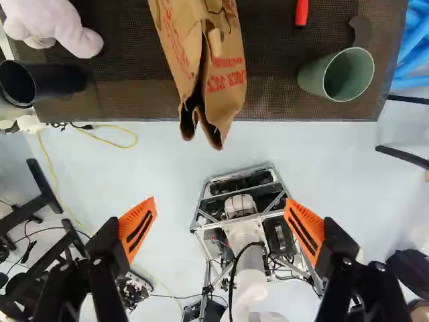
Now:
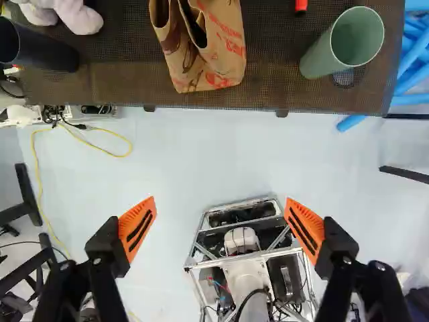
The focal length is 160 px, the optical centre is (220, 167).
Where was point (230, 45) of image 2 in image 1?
[232, 78]
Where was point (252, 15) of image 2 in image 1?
[251, 29]
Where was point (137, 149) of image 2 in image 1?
[142, 140]
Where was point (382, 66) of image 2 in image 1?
[377, 75]
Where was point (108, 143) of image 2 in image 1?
[112, 135]
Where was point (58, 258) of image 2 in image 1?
[82, 239]
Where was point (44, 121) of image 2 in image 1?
[52, 126]
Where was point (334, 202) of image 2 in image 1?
[330, 180]
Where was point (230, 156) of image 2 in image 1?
[232, 143]
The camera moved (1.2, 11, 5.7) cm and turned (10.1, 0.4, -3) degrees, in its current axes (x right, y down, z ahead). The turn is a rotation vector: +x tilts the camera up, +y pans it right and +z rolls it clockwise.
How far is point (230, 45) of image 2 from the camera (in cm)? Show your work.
Same point in image 1: (232, 78)
Lens distortion: small
Corrected for the turn = (232, 78) rotated by (-10.1, -0.4, 3) degrees = (234, 113)
Disparity in y = 113 - 45 = 68 px
Pixels from centre = 113 - 167 = -54 px
Depth = (focal length × move down - pixels from centre × move ahead) / disparity = (160 × 11 - (-54) × 5.7) / 68 = (1760 - (-307.8)) / 68 = 2067.8 / 68 = 30.4 cm
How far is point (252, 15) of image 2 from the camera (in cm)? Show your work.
Same point in image 1: (251, 29)
Lens distortion: small
Corrected for the turn = (251, 29) rotated by (-10.1, -0.4, 3) degrees = (252, 74)
Disparity in y = 74 - 15 = 59 px
Pixels from centre = 74 - 167 = -93 px
Depth = (focal length × move down - pixels from centre × move ahead) / disparity = (160 × 11 - (-93) × 5.7) / 59 = (1760 - (-530.1)) / 59 = 2290.1 / 59 = 38.8 cm
